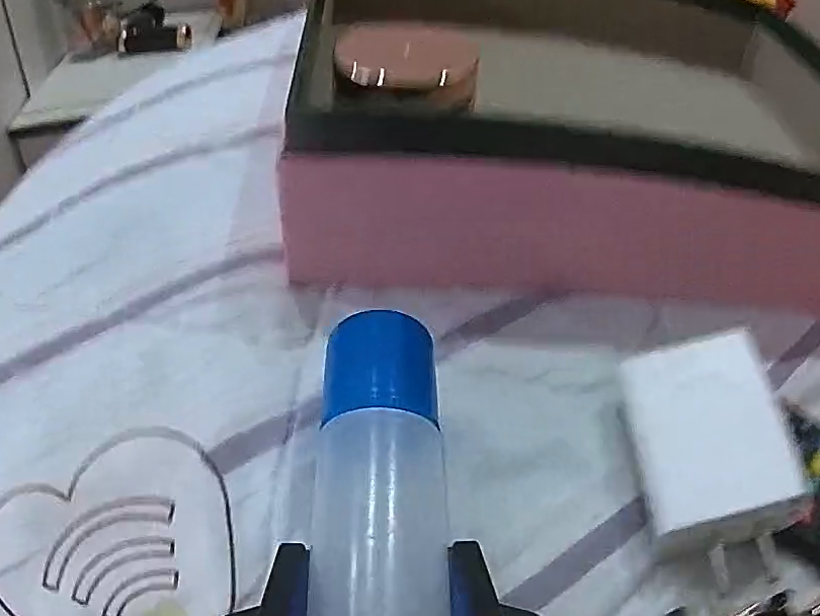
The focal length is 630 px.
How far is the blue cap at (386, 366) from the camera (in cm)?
13.4
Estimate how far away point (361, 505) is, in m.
0.112
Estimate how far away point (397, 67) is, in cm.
16.4
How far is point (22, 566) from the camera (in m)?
0.127
